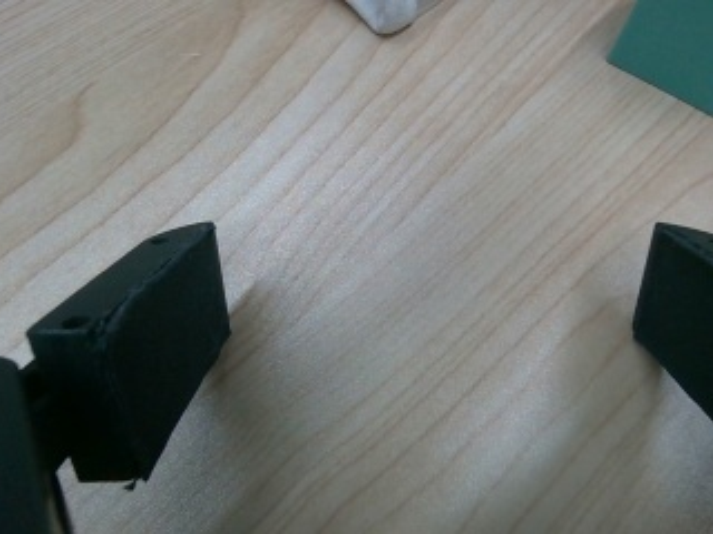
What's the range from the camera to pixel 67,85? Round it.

13 cm

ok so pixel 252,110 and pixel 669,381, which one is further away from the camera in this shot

pixel 252,110

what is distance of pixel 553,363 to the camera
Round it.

9 cm

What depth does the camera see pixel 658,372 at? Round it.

9 cm

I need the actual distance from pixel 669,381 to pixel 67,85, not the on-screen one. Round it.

16 cm

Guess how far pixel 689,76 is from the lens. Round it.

11 cm

